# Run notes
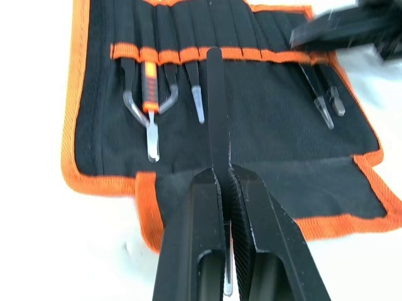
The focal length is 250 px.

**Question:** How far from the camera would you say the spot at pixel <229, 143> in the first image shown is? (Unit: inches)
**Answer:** 4.0 inches.

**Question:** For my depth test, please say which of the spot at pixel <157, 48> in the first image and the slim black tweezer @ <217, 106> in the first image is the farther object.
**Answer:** The spot at pixel <157, 48> in the first image.

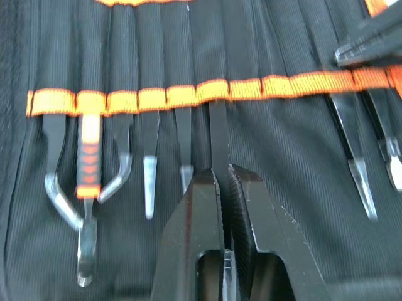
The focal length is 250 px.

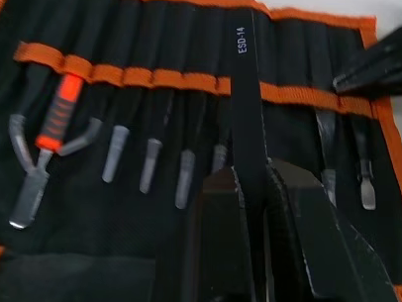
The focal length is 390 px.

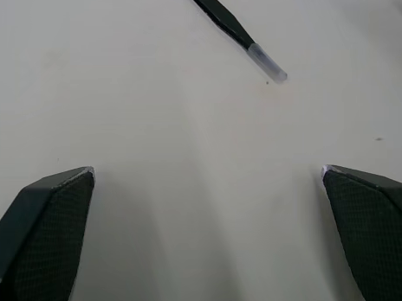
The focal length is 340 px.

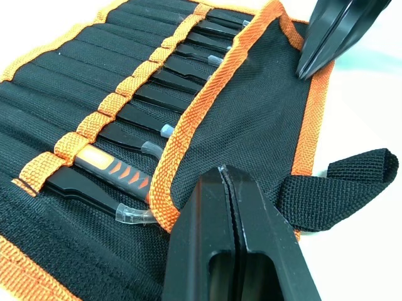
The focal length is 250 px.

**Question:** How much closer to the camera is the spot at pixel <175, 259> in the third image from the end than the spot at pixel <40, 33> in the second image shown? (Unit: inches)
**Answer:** 2.2 inches.

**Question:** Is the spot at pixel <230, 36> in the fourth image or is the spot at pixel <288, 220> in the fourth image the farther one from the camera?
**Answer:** The spot at pixel <230, 36> in the fourth image.

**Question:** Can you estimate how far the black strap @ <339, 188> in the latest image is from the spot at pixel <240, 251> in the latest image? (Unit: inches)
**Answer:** 2.2 inches.

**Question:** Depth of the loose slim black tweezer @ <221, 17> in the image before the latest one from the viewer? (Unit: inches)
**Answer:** 5.7 inches.

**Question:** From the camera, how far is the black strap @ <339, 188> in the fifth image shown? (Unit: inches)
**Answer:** 3.6 inches.

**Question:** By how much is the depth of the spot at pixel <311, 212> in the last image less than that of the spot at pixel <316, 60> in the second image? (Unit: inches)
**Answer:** 1.0 inches.

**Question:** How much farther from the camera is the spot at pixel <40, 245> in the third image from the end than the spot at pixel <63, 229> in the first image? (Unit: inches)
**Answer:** 1.0 inches.

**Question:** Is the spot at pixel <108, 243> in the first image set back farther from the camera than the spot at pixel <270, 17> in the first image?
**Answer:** Nope.

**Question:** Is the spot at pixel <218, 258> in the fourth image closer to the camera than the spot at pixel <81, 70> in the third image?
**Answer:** Yep.

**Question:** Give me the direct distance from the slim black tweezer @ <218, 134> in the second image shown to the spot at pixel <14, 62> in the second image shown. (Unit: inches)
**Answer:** 4.0 inches.

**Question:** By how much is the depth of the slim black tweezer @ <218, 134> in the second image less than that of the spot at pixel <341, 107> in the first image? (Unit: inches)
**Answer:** 2.9 inches.

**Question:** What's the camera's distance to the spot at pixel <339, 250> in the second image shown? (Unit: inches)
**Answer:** 3.9 inches.

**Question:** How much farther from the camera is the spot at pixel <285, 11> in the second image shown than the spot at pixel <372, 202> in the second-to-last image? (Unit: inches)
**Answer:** 1.7 inches.

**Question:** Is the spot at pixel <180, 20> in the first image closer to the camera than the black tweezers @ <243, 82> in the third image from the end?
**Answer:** Nope.

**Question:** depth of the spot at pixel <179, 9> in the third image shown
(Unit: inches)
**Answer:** 8.3 inches.

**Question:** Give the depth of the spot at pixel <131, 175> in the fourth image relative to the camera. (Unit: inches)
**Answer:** 4.1 inches.

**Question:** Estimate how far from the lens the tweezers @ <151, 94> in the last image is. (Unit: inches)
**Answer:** 4.9 inches.

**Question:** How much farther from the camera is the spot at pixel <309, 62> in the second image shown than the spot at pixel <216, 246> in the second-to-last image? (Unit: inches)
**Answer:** 0.9 inches.

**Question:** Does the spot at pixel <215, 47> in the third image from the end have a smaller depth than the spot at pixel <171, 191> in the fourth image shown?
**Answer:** Nope.

